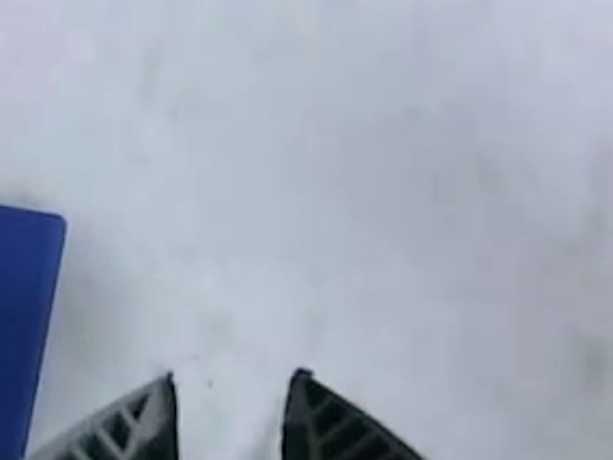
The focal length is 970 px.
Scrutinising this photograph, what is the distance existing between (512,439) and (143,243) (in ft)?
0.22

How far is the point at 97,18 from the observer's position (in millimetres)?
157

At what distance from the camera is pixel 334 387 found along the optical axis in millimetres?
156

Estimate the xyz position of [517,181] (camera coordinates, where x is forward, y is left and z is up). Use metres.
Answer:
(0.162, -0.034, 0.008)

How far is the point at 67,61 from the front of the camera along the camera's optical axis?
156 millimetres

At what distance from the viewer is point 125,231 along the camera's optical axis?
15.5 centimetres

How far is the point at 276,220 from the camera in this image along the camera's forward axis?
0.516 ft

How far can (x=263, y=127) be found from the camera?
0.16 m

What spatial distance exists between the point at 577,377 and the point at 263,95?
2.70 inches

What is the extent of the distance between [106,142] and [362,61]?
0.04m

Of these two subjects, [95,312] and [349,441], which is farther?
[95,312]

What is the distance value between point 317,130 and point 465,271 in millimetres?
33

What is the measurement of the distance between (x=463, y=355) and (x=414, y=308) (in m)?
0.01

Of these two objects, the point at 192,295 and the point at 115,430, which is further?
the point at 192,295

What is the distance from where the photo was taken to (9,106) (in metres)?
0.15

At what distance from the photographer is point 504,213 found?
0.16 m

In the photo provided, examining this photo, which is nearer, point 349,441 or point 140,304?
point 349,441

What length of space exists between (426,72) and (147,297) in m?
0.06

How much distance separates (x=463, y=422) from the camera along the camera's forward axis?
0.520 ft

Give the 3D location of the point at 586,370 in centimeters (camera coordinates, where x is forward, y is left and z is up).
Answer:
(16.2, -4.5, -2.3)

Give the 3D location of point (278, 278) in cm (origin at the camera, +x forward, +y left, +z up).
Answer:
(15.7, 0.5, -0.8)
